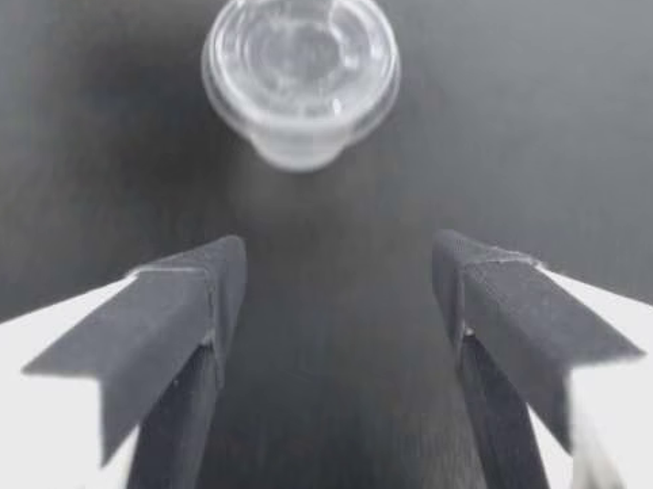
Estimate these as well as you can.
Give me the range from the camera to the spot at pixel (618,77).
233 millimetres
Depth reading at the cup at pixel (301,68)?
199 millimetres
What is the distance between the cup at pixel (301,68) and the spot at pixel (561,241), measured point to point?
77 millimetres
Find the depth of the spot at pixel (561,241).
213 millimetres
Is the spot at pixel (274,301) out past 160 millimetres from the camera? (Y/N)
Y
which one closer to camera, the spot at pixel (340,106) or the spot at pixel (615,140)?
The spot at pixel (340,106)
